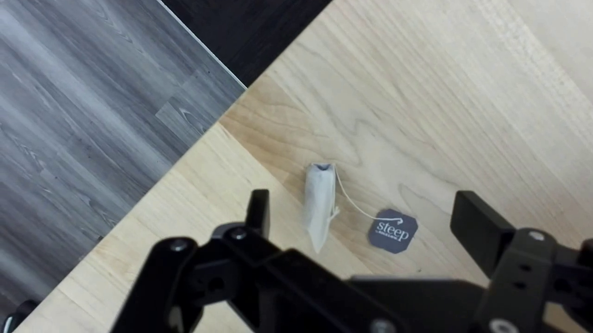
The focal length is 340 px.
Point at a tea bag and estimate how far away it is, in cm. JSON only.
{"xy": [319, 204], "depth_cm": 19.4}
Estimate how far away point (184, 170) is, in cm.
22.0
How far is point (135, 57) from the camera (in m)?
1.06
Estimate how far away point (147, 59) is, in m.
1.06
